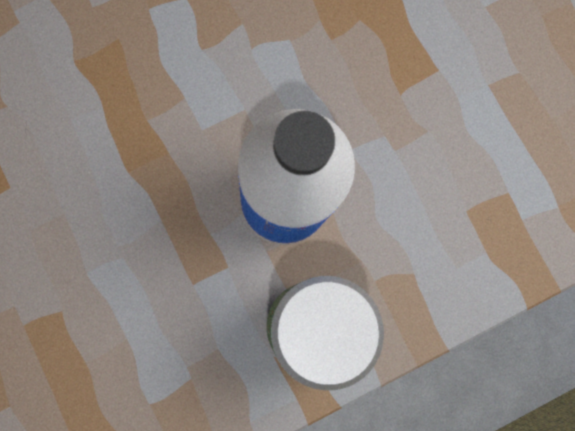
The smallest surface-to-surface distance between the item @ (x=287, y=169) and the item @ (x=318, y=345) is 30 millimeters.
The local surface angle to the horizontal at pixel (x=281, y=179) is 63°.
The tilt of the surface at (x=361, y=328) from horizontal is 0°.
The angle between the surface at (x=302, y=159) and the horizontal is 0°.
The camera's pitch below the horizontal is 82°.
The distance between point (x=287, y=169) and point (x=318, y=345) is 115 millimeters.
